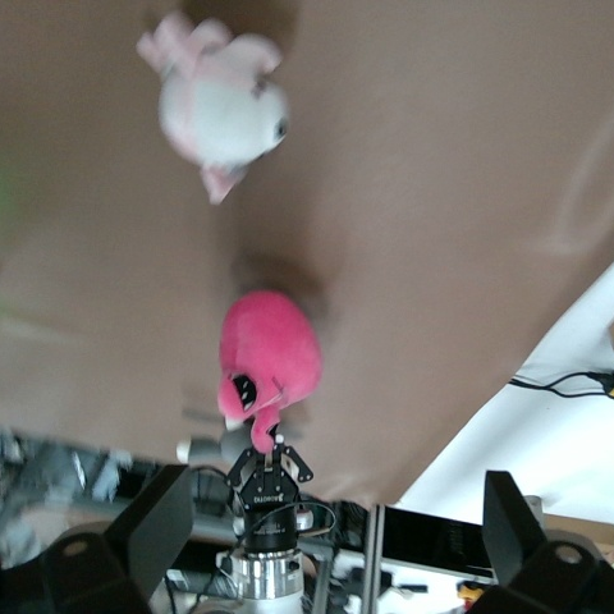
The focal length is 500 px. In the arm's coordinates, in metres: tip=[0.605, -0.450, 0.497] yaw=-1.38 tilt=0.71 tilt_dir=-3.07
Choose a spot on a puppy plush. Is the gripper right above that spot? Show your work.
Puppy plush: at (218, 108)
Spot straight below the gripper: (404, 37)
Offset right in the image ≈ -0.163 m
Offset up in the image ≈ -0.026 m
Image right, in the arm's axes = (cos(yaw), sin(yaw)) = (cos(-1.38), sin(-1.38)) = (0.190, -0.982)
Image up, in the arm's axes = (-sin(yaw), cos(yaw)) = (0.982, 0.190)
Move = offset right × image right + offset up × image up = -0.163 × (0.190, -0.982) + (-0.026) × (0.982, 0.190) = (-0.057, 0.155) m
New position = tip + move = (0.605, -0.450) + (-0.057, 0.155) = (0.548, -0.295) m
Length of the move = √((-0.057)² + 0.155²) = 0.165 m
Lined up (within 0.02 m)? 0.165 ≥ 0.02, so no
